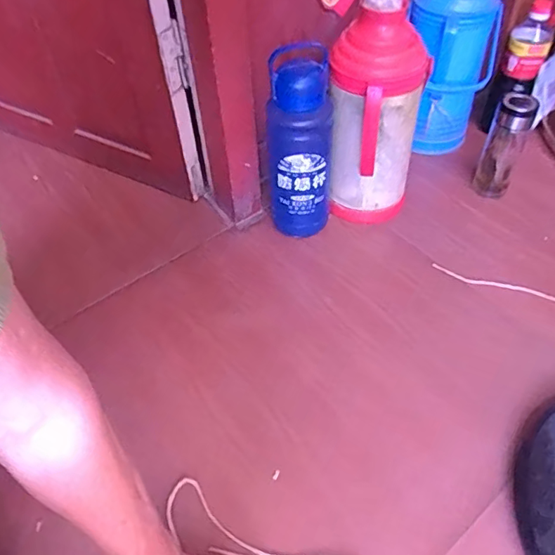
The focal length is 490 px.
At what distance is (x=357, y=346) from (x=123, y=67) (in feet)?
1.913

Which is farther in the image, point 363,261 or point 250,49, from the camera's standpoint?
point 363,261

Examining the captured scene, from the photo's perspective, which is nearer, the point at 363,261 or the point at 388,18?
the point at 388,18

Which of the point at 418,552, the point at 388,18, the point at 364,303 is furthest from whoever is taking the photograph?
the point at 364,303

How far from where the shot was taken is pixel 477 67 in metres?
0.903

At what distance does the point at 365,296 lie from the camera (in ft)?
2.661

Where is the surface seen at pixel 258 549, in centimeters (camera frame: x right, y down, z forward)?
(-2.1, 31.5, 57.6)

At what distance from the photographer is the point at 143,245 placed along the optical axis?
2.968ft

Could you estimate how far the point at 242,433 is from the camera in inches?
26.17

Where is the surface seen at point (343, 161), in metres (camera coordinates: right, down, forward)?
(0.110, -0.192, 0.803)

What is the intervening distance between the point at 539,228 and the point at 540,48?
0.324 meters

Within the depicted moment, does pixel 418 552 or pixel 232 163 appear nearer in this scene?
pixel 418 552

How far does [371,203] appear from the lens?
33.60 inches

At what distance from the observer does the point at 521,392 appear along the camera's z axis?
26.04 inches

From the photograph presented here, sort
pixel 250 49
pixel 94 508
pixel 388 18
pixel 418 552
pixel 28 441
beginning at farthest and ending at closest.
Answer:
pixel 250 49, pixel 388 18, pixel 418 552, pixel 94 508, pixel 28 441

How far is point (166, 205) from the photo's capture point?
958 mm

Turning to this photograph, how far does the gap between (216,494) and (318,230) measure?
1.513 feet

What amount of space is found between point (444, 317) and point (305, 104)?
1.280 ft

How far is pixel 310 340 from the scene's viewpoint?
75.4cm

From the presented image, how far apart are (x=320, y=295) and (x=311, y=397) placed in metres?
0.185

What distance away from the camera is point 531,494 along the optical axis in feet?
1.876

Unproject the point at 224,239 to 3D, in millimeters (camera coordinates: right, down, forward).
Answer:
(-98, -70, 905)

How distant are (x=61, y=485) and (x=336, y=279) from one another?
0.573 metres
